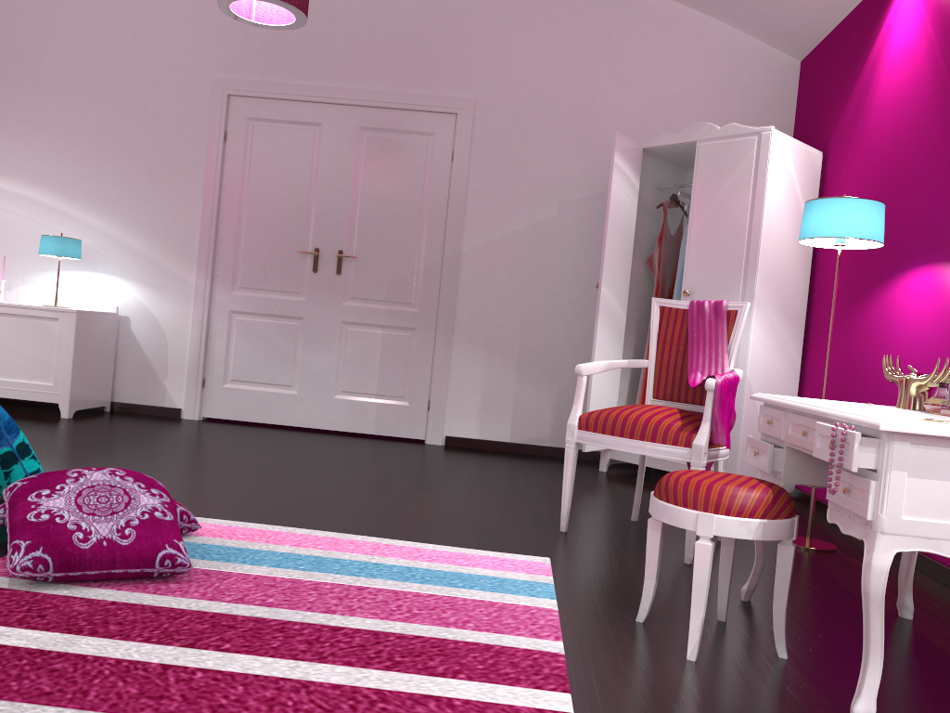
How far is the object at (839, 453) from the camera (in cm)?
164.5
